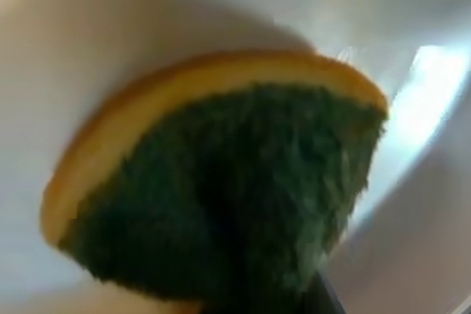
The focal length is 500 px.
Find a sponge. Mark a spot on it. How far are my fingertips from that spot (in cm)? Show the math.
Where the fingertips would meet: at (270, 279), depth: about 9.5 cm
Sponge: at (207, 185), depth: about 8.7 cm
Forward = object depth - fingertip depth = 8.7 - 9.5 = -0.8 cm
Right of the fingertips: about -1.1 cm
Down from the fingertips: about -1.9 cm
Total distance = sqrt(forward^2 + right^2 + down^2) = sqrt((-0.8)^2 + (-1.1)^2 + (-1.9)^2) = 2.3 cm
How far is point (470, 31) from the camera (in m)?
0.109
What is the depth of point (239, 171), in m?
0.086
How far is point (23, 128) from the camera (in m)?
0.085
